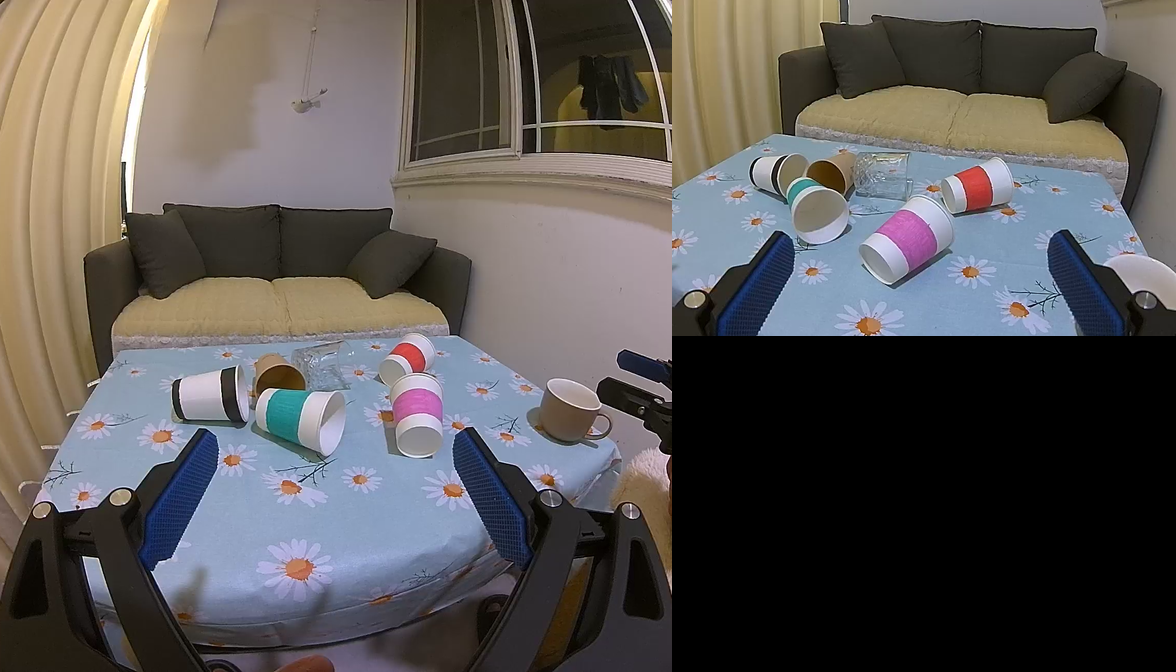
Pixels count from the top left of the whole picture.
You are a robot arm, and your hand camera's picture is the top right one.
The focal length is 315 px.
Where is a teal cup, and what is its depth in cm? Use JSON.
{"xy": [819, 210], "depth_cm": 37.3}
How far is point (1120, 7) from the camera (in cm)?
107.6
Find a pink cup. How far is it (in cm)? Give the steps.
Location: (910, 239)
Opposite edges: (888, 218), (927, 262)
Span in pixels = sqrt((927 - 888)**2 + (262 - 218)**2) = 59 px
Physical span ~ 6.4 cm
Distance from the camera = focal length * physical span / span in pixels = 315 * 6.4 / 59 = 34.2 cm
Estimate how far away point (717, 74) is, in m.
0.983
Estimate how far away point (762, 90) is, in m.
1.240
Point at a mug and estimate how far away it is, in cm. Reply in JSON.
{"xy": [1148, 282], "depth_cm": 22.2}
